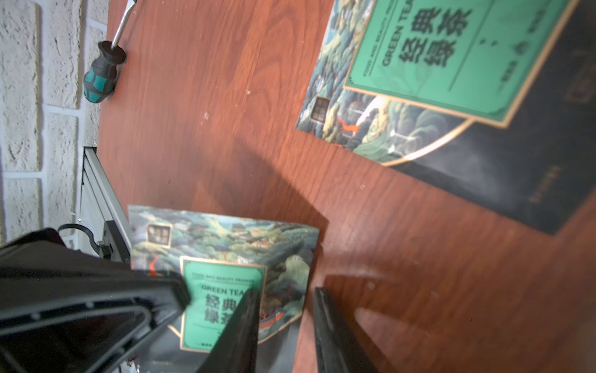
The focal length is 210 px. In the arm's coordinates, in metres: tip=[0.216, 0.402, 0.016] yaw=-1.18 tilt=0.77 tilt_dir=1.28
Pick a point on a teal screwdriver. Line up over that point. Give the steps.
Teal screwdriver: at (100, 76)
Where the gripper would land: (289, 301)
Gap right in the image: about -0.290 m
Gap up in the image: about 0.170 m
Image right, in the arm's axes = (cos(yaw), sin(yaw)) = (cos(-1.18), sin(-1.18)) = (0.381, -0.925)
Image up, in the arm's axes = (-sin(yaw), cos(yaw)) = (0.925, 0.381)
Move = gap right * image right + gap up * image up = -0.290 * (0.381, -0.925) + 0.170 * (0.925, 0.381) = (0.047, 0.333) m
New position = tip + move = (0.216, 0.402) + (0.047, 0.333) = (0.263, 0.735) m
Length of the move = sqrt(0.047^2 + 0.333^2) = 0.336 m
Lined up before moving (within 0.02 m)? 0.336 >= 0.02, so no
